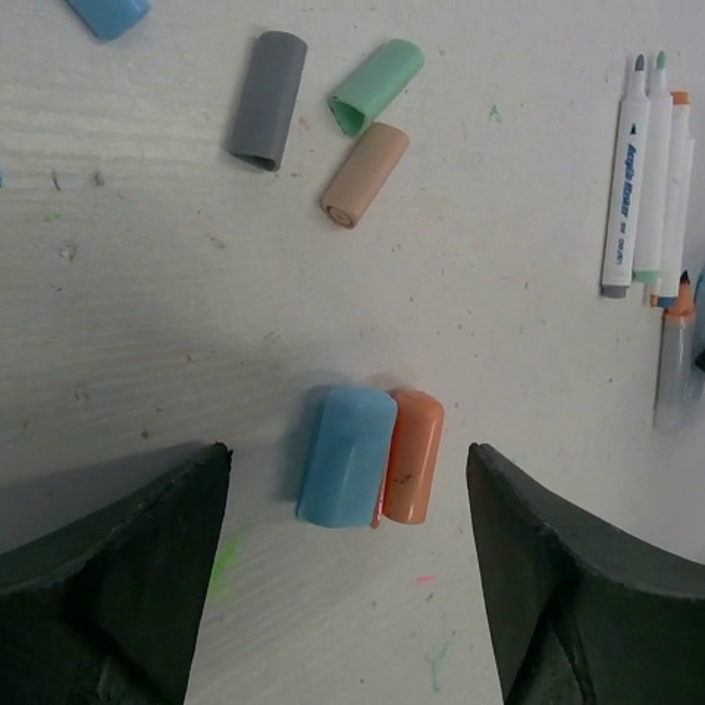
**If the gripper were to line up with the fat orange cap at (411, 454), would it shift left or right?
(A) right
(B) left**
(A)

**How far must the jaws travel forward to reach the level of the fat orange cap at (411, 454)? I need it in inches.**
0.6 inches

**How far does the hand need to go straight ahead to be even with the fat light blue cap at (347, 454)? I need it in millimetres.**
7 millimetres

